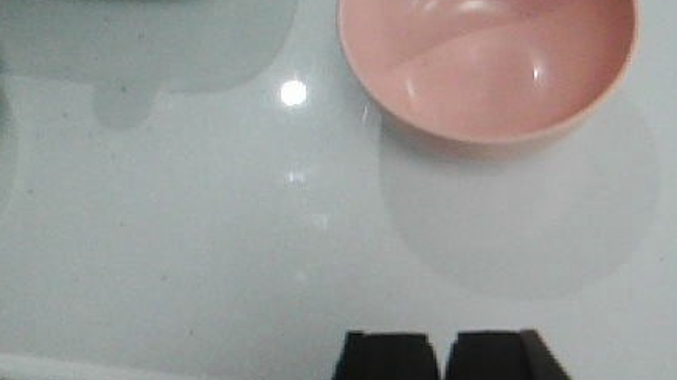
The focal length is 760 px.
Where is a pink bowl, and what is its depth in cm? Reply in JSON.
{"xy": [489, 8], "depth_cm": 40.2}
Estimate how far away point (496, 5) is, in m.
0.402
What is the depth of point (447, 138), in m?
0.326
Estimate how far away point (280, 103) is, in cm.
39.3
